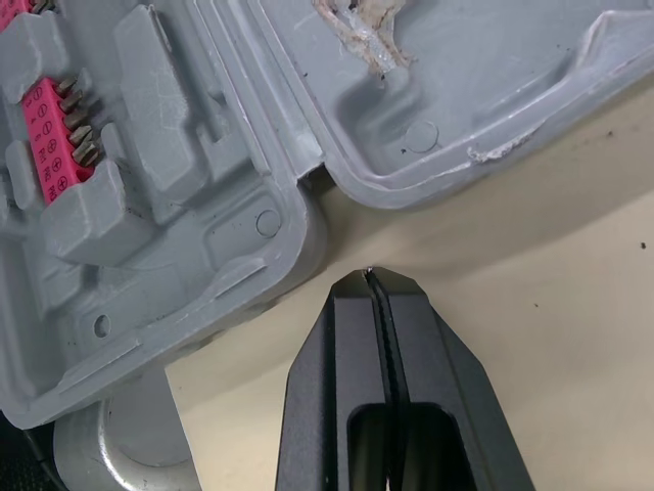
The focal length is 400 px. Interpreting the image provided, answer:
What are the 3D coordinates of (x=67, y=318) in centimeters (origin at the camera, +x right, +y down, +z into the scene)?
(-9.1, 2.5, 13.8)

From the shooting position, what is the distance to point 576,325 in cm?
9.4

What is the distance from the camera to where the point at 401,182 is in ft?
0.27

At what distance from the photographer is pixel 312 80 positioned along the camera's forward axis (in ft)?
0.31

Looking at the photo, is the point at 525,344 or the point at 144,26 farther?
the point at 144,26

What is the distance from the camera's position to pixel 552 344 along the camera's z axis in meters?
0.10

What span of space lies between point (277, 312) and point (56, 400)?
0.07 meters

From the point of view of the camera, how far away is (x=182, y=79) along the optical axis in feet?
0.39

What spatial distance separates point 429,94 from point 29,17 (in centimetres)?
14.9

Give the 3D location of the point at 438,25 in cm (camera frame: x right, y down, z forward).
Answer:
(2.8, -5.7, 10.2)

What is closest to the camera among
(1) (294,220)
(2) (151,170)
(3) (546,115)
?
(3) (546,115)

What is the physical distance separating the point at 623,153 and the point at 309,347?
8.5cm

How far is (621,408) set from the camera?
0.292ft

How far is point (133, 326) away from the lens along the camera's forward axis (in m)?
0.13

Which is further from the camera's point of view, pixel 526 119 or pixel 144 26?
pixel 144 26

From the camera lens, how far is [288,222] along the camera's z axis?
0.303ft

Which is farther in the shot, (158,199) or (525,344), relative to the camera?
(158,199)

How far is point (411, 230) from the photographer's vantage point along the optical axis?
0.11 meters

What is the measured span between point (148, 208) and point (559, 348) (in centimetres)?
12.2

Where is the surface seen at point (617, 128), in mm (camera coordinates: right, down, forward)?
(67, -28, 92)

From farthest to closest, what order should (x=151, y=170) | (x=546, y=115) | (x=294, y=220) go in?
(x=151, y=170) → (x=294, y=220) → (x=546, y=115)

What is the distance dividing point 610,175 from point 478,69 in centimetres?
4.0

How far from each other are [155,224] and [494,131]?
10.0cm
